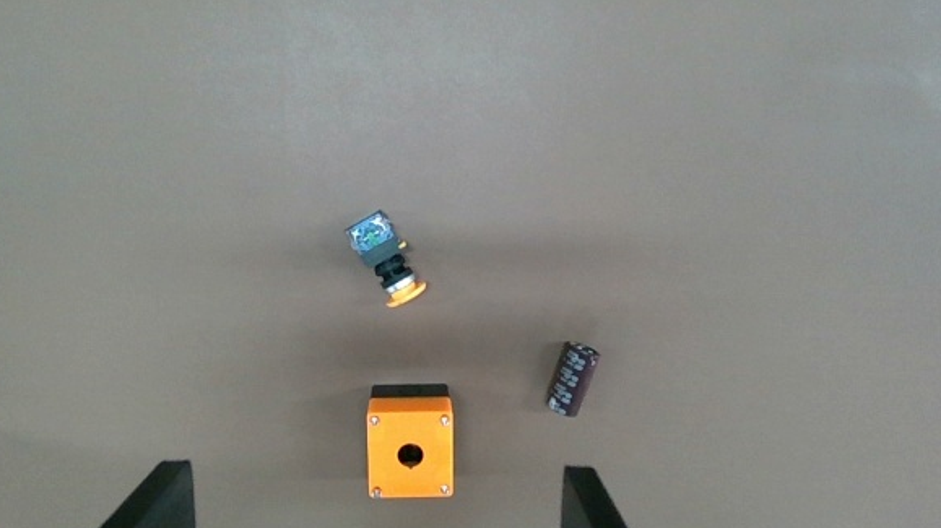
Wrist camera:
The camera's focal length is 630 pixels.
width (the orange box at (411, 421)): 2.8in.
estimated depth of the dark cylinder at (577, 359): 22.0in.
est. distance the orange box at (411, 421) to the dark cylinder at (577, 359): 6.2in.
